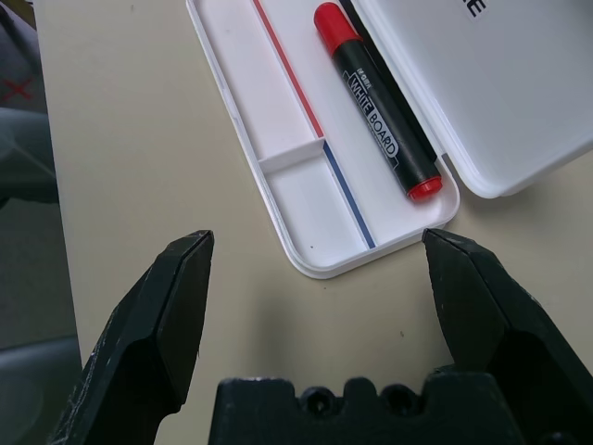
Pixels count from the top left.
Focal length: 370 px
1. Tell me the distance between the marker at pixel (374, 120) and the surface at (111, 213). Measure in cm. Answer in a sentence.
Taking depth into account, the marker at pixel (374, 120) and the surface at (111, 213) are 14.3 cm apart.
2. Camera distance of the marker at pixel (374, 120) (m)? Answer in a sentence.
The marker at pixel (374, 120) has a depth from the camera of 0.185 m.
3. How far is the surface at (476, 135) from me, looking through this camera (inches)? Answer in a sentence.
The estimated depth of the surface at (476, 135) from the camera is 6.4 in.
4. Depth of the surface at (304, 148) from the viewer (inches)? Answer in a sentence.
The distance from the camera to the surface at (304, 148) is 7.2 in.
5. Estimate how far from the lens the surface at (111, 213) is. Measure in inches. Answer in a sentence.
The estimated depth of the surface at (111, 213) from the camera is 7.4 in.
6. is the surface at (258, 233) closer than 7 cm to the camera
no
